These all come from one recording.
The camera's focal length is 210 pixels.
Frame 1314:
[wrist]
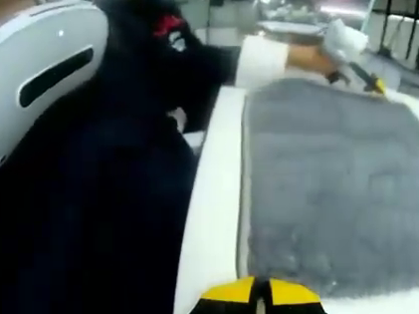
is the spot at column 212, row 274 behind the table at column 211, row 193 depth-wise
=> No
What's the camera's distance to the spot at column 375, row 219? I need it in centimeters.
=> I'd estimate 12.1 centimetres.
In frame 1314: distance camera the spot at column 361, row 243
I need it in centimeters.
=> Somewhere near 10.9 centimetres.
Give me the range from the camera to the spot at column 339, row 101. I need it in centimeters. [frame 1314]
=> Close to 25.5 centimetres.
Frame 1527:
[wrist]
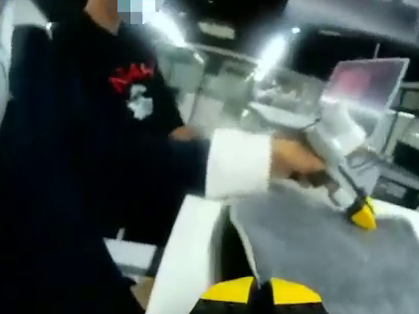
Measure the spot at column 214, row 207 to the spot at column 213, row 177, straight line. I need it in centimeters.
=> Roughly 3.8 centimetres.
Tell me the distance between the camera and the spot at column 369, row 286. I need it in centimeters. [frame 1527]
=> Its depth is about 13.1 centimetres.
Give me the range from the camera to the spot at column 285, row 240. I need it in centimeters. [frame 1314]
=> About 12.3 centimetres from the camera.
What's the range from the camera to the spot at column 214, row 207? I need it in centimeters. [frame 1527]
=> Close to 26.5 centimetres.
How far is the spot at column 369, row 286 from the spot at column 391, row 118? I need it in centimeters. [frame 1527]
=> Estimated: 449.7 centimetres.
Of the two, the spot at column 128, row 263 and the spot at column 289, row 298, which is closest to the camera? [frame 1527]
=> the spot at column 289, row 298
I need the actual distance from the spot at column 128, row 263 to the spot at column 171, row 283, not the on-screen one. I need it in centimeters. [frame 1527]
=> roughly 16.9 centimetres
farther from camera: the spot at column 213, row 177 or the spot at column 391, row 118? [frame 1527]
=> I think the spot at column 391, row 118.
